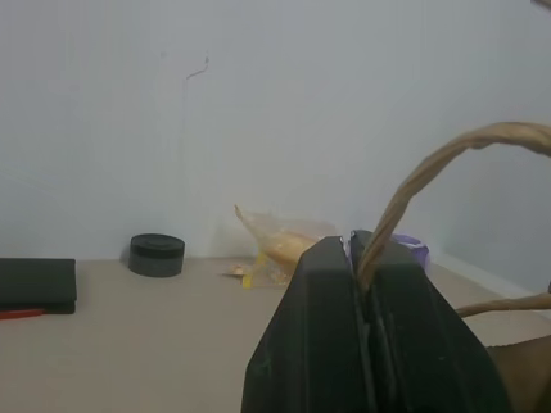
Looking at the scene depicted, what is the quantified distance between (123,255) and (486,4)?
2.358ft

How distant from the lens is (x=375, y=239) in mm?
80

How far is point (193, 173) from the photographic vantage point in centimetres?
68.5

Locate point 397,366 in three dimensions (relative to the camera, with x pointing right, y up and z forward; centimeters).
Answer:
(1.5, -1.9, 5.9)

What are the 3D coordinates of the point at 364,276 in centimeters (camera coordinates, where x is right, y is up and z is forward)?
(1.3, -1.0, 7.5)

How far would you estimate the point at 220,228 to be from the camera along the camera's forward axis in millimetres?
721

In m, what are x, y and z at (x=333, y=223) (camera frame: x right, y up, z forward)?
(0.095, -0.028, 0.822)

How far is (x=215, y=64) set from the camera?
2.191 feet

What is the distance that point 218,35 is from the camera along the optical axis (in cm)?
66.0

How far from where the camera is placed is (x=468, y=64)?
873 millimetres

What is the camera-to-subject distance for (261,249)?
0.676 metres

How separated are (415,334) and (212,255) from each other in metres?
0.674

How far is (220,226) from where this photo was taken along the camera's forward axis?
0.720 metres

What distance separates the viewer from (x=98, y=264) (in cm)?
63.2
